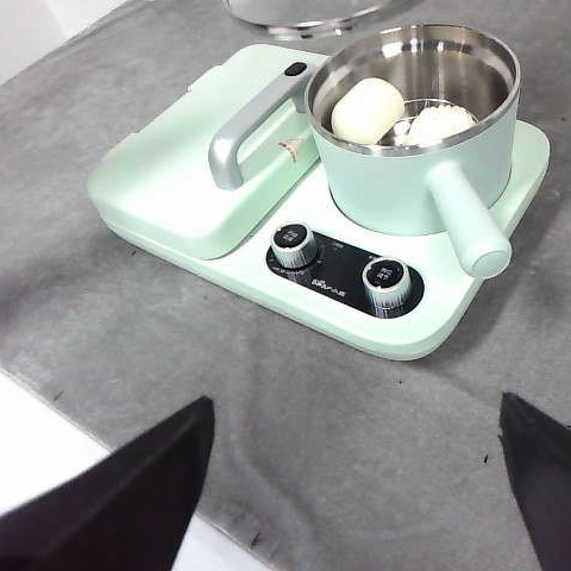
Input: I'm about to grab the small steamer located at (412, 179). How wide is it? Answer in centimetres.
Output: 14.4 cm.
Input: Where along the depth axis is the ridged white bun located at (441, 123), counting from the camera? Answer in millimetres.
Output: 396 mm.
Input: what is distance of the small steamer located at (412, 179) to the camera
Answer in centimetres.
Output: 36.9 cm.
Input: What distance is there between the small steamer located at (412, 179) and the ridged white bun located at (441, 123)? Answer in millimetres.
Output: 59 mm.
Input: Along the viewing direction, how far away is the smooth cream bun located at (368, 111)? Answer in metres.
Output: 0.418 m.
